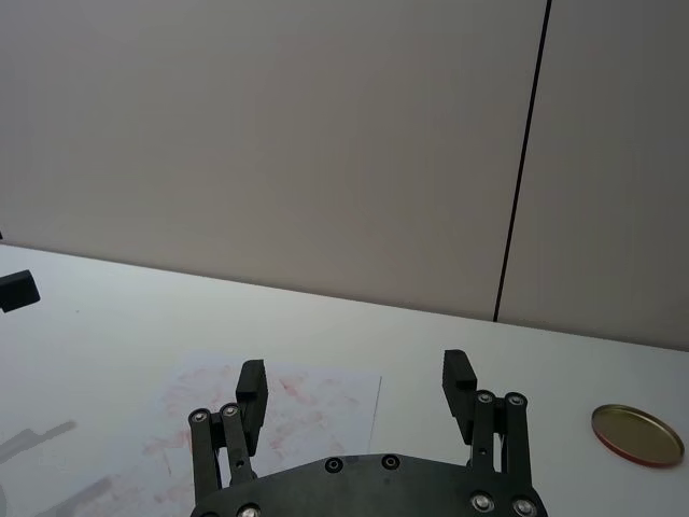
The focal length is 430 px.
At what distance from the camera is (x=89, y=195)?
633mm

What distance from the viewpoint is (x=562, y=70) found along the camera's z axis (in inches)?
15.88

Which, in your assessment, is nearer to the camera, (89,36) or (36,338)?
(36,338)

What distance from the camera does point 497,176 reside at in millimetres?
457

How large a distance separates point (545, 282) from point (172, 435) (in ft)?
1.363

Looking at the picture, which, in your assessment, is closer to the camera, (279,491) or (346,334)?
(279,491)

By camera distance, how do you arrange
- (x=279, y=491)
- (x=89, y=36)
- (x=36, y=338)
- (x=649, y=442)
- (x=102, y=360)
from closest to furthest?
1. (x=279, y=491)
2. (x=649, y=442)
3. (x=102, y=360)
4. (x=36, y=338)
5. (x=89, y=36)

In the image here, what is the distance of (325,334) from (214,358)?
0.409ft

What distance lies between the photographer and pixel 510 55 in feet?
1.351

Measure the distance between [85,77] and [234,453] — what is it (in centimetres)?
61.4

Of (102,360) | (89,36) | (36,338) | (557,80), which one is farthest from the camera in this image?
(89,36)

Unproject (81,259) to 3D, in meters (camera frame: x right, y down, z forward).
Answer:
(-0.421, 0.000, 0.678)

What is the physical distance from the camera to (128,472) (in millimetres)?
314

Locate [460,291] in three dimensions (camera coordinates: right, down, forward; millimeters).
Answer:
(145, 40, 521)

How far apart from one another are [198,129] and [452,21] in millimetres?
327

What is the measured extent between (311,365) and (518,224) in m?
0.273

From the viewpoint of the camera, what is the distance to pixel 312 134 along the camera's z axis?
50.0 centimetres

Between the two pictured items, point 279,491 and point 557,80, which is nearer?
point 279,491

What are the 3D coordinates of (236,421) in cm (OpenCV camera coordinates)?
(-3.4, 5.2, 13.5)

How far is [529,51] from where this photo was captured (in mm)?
406

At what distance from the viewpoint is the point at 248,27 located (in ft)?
1.557

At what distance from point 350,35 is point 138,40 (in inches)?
10.69

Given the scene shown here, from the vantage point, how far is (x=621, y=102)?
0.399m
